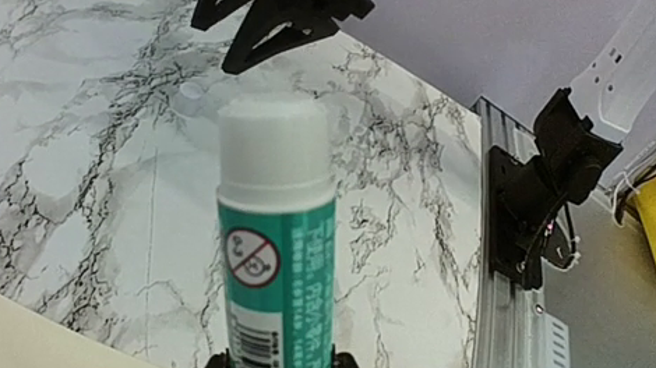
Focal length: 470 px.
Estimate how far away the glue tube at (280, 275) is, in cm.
7.5
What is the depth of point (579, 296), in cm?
42.6
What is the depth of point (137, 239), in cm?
28.7
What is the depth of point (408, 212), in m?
0.41
